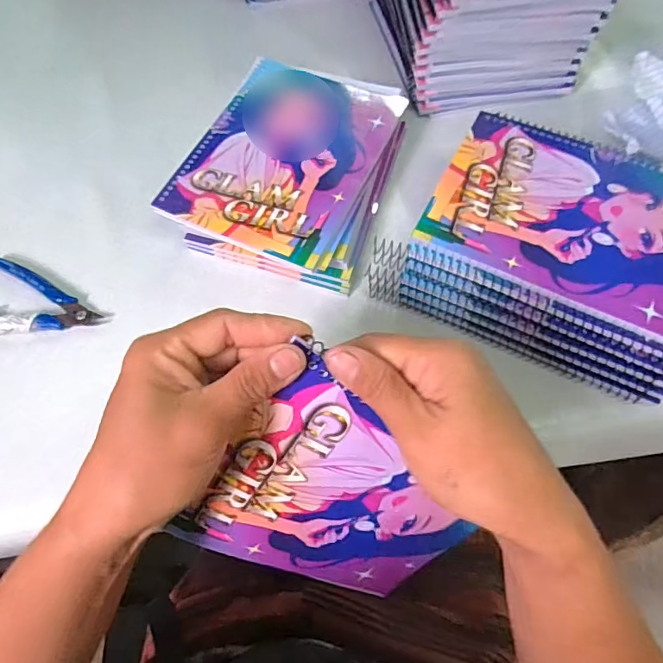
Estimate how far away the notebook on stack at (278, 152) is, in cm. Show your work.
Opposite edges: (320, 73), (234, 244)
Actual size ~ 16.4 cm
Size in the image = sqrt((320 - 234)**2 + (244 - 73)**2) = 191 px
Focal length ~ 490 px
Distance from the camera = focal length * actual size / size in the image = 490 * 16.4 / 191 = 42.1 cm
